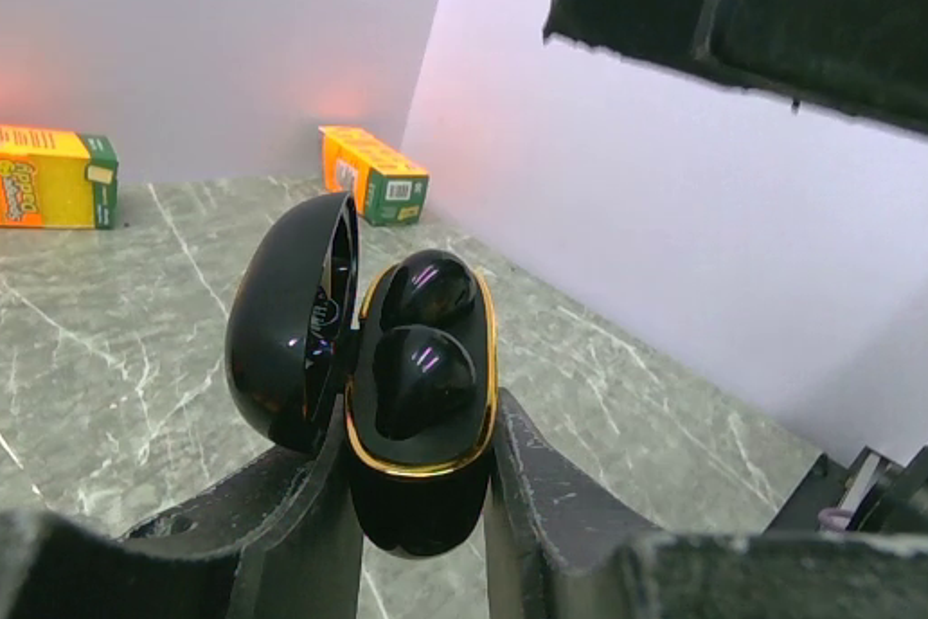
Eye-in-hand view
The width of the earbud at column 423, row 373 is 16 millimeters.
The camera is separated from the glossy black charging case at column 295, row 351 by 91 millimeters.
